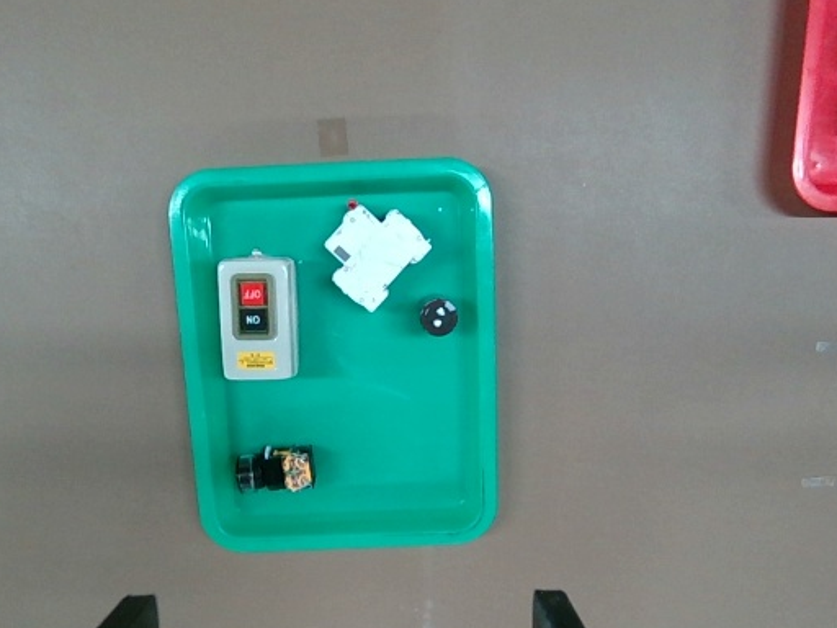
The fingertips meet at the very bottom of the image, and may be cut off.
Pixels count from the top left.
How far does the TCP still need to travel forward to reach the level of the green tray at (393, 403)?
0.406 m
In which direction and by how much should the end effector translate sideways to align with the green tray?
right 0.013 m
